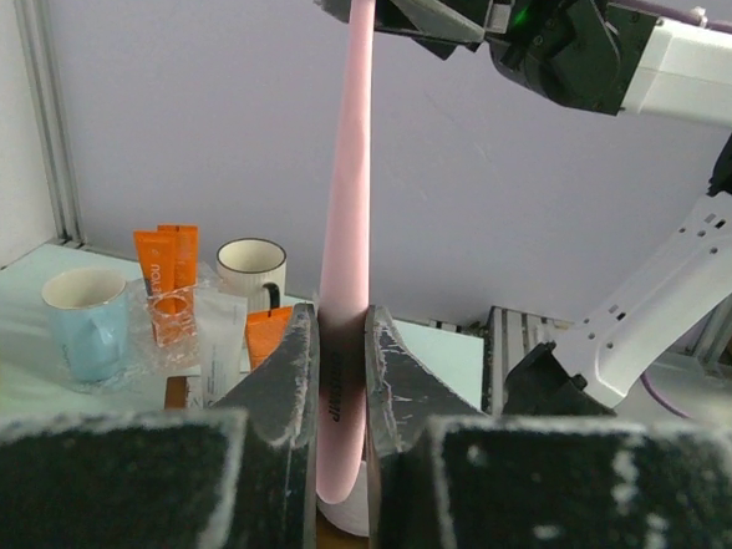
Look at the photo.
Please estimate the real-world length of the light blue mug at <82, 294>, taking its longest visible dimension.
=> 126 millimetres.
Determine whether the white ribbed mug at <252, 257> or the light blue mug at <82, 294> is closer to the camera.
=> The light blue mug.
